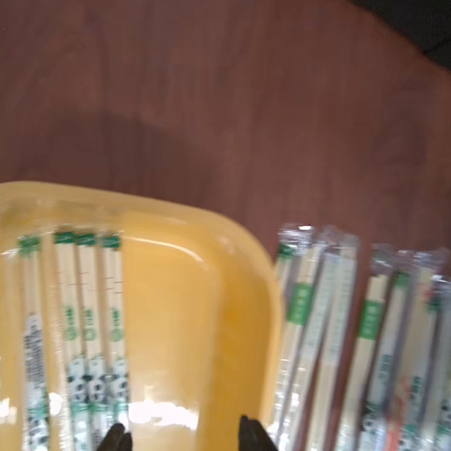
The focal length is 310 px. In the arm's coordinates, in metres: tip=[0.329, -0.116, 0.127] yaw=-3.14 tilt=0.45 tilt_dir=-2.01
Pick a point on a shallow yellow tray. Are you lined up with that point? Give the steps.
Shallow yellow tray: pixel (202, 297)
Spot straight below the gripper: (157, 324)
Gap right in the picture ≈ 0.029 m
Gap up in the picture ≈ 0.015 m
Picture right, in the arm's axes = (cos(yaw), sin(yaw)) = (cos(-3.14), sin(-3.14)) = (-1.000, -0.002)
Picture up, in the arm's axes = (-sin(yaw), cos(yaw)) = (0.002, -1.000)
Move = gap right × picture right + gap up × picture up = 0.029 × (-1.000, -0.002) + 0.015 × (0.002, -1.000) = (-0.029, -0.015) m
Goal = tip + move = (0.329, -0.116) + (-0.029, -0.015) = (0.300, -0.131) m
Distance to move = √((-0.029)² + (-0.015)²) = 0.033 m
Lined up (within 0.02 m)? 0.033 ≥ 0.02, so no
